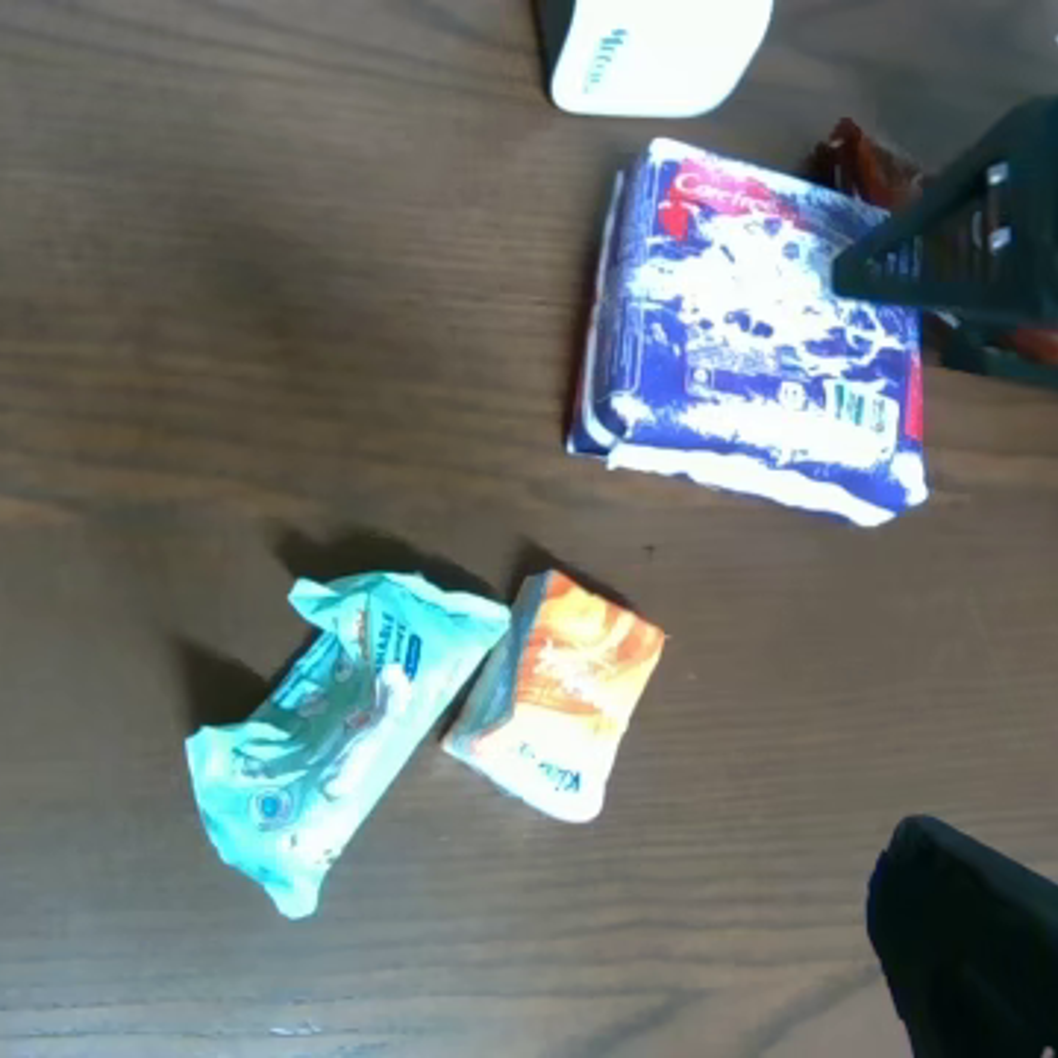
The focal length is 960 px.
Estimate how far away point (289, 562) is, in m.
0.35
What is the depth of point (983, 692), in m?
0.40
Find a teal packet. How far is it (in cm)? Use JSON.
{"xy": [292, 768], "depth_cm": 29.5}
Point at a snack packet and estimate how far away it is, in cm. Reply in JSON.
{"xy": [539, 730], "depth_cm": 31.8}
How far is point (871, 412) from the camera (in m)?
0.35
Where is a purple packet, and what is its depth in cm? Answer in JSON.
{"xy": [747, 371], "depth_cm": 34.1}
